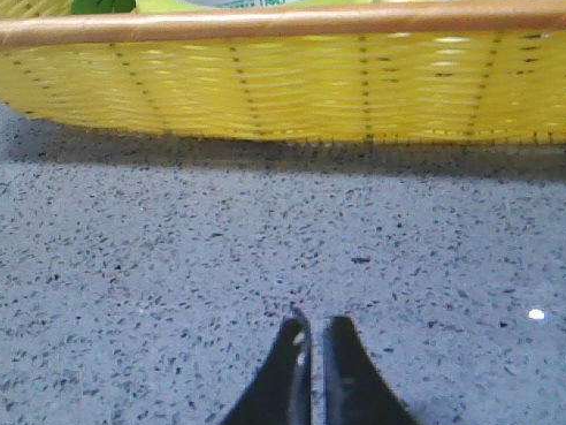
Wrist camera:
The estimated depth of the yellow basket @ (306, 71) from the camera is 8.0 inches.
Measured point to point, the yellow basket @ (306, 71) and the spot at pixel (418, 376) are 4.3 inches apart.
The depth at the spot at pixel (253, 183) is 9.3 inches.
From the lens, the spot at pixel (212, 134) is about 10.0 inches away.
Looking through the camera, the spot at pixel (418, 376) is about 6.2 inches away.
Looking at the spot at pixel (391, 320) and the spot at pixel (134, 248), the one further back is the spot at pixel (134, 248).
Of the two, the spot at pixel (113, 176) and the spot at pixel (107, 51), the one nearest the camera is the spot at pixel (107, 51).
